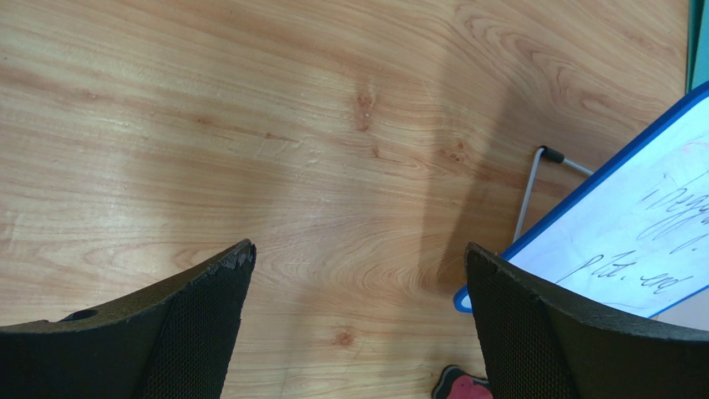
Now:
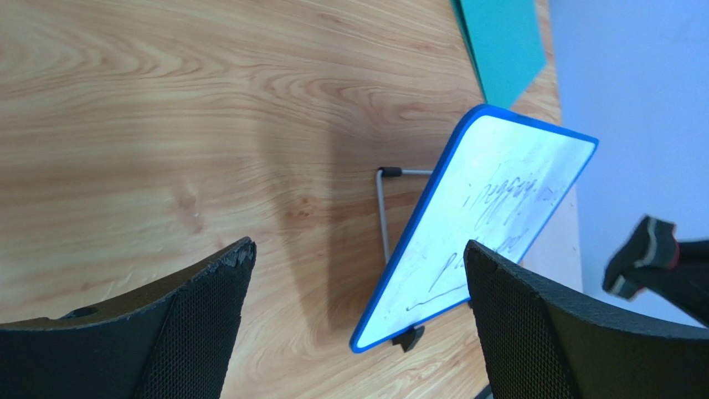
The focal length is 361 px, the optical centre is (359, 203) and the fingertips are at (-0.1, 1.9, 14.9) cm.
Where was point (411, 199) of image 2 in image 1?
[561, 192]
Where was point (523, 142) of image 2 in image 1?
out of view
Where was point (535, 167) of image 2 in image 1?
out of view
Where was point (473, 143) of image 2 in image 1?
[696, 123]
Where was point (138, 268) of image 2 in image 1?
[308, 139]
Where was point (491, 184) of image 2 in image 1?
[687, 189]
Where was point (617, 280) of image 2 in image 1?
out of view
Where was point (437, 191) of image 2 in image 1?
[619, 170]
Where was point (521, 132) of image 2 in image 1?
out of view
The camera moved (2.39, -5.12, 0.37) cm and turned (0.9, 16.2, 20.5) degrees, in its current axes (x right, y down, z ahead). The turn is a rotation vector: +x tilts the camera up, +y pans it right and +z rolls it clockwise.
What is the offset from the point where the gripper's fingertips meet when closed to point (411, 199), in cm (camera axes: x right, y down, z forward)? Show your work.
In image 1: (561, 192)
Lens distortion: small
Without the rotation = (561, 192) rotated by (-0.9, -16.2, -20.5) degrees = (431, 153)
Shift in y = 153 - 199 = -46 px
Pixels from centre = 153 - 203 = -50 px
Depth = (focal length * move down - pixels from centre * move ahead) / shift = (361 * (-5.12) - (-50) * 0.37) / (-46) = (-1848.32 - (-18.5)) / (-46) = -1829.82 / (-46) = 39.8 cm
Right of the camera = (x - centre x) * depth / focal length = (411 - 359) * 39.8 / 361 = 5.7 cm
Down from the camera = (y - centre y) * depth / focal length = (199 - 203) * 39.8 / 361 = -0.4 cm
From the fingertips = (right, down, depth) - fingertips = (5.7, -0.4, 39.8) - (-0.1, 1.9, 14.9) = (5.8, -2.3, 24.9) cm
Is that point where the fingertips would close? no
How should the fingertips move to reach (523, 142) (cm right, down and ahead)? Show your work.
In image 1: out of view, so can't triangulate
Estimated depth: about 26.6 cm
Right of the camera = (x - centre x) * depth / focal length = (523 - 359) * 26.6 / 361 = 12.1 cm
Down from the camera = (y - centre y) * depth / focal length = (142 - 203) * 26.6 / 361 = -4.5 cm
From the fingertips = (right, down, depth) - fingertips = (12.1, -4.5, 26.6) - (-0.1, 1.9, 14.9) = (12.2, -6.4, 11.7) cm
Is that point where the fingertips would close? no
